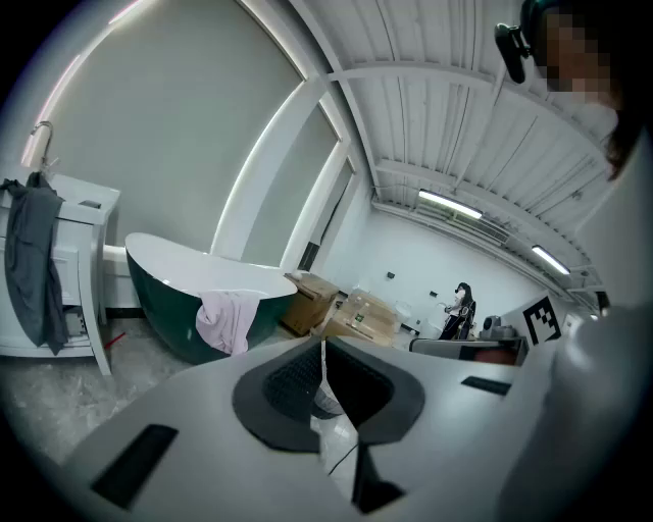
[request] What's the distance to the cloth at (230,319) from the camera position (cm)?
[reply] 55.4
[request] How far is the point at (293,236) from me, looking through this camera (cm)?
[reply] 206.4
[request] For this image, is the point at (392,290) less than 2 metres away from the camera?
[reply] no
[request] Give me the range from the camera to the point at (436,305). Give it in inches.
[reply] 117.3
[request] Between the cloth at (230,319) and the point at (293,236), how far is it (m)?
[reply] 1.619
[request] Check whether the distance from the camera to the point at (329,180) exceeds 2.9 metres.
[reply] no
